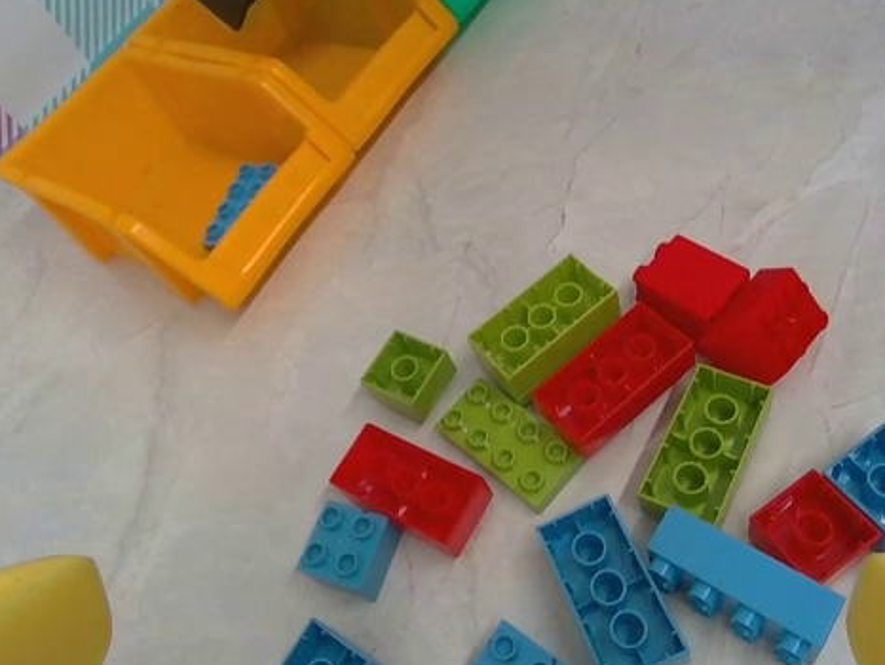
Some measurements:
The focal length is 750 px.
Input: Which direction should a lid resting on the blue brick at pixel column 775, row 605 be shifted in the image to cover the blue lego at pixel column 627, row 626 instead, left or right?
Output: Left
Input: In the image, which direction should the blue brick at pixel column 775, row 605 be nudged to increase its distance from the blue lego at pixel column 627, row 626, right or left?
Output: Right
